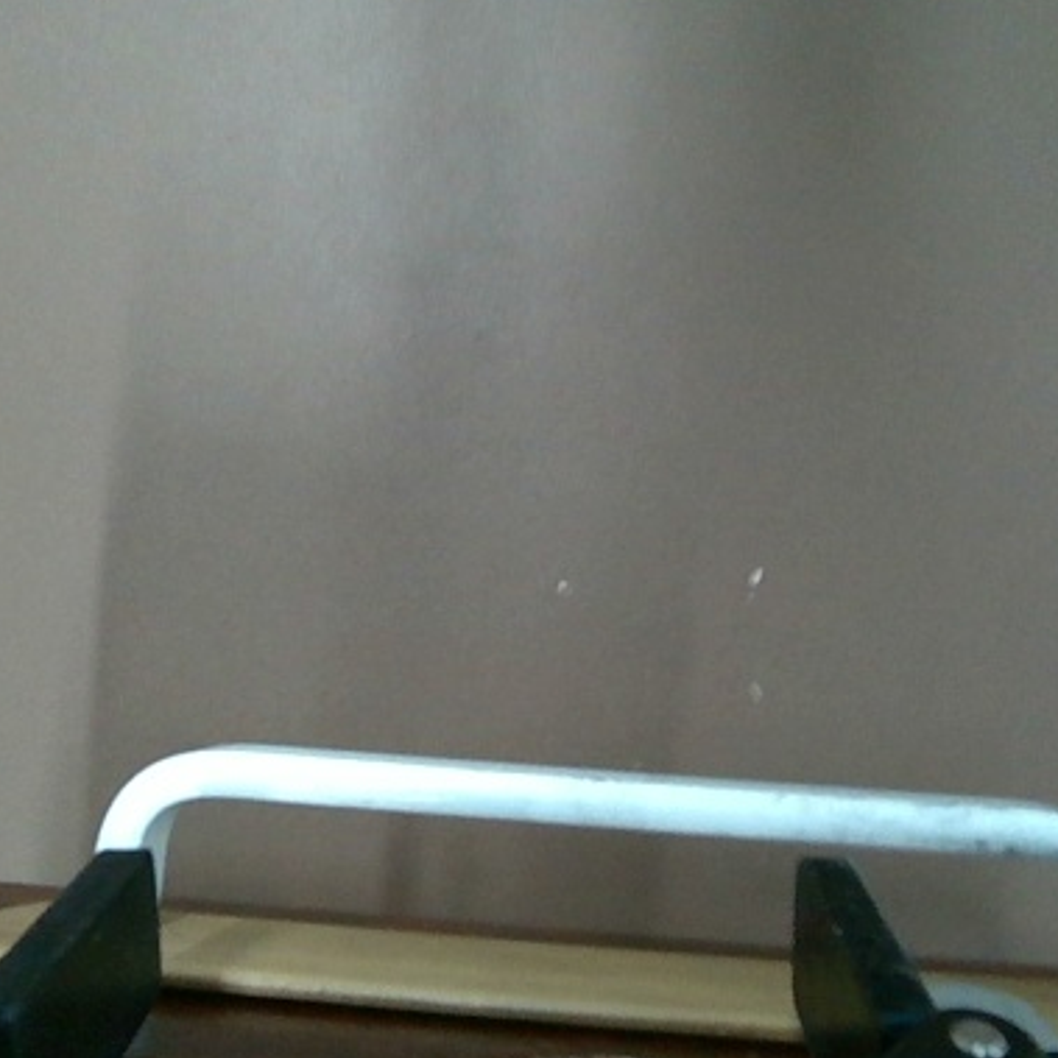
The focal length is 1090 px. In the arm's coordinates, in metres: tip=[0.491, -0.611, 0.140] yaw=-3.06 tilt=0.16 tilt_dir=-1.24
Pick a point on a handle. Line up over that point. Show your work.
Handle: pixel (618, 796)
Spot straight below the gripper: (532, 751)
Offset right in the picture ≈ 0.022 m
Offset up in the picture ≈ 0.013 m (measured parallel to the ground, though from here the point appears below the landing spot)
Picture right, in the arm's axes = (cos(yaw), sin(yaw)) = (cos(-3.06), sin(-3.06)) = (-0.997, -0.082)
Picture up, in the arm's axes = (-sin(yaw), cos(yaw)) = (0.082, -0.997)
Move = offset right * picture right + offset up * picture up = 0.022 * (-0.997, -0.082) + 0.013 * (0.082, -0.997) = (-0.021, -0.015) m
Goal = tip + move = (0.491, -0.611) + (-0.021, -0.015) = (0.470, -0.626) m
Distance to move = sqrt((-0.021)^2 + (-0.015)^2) = 0.026 m
Already lined up (within 0.02 m)? 0.026 >= 0.02, so no
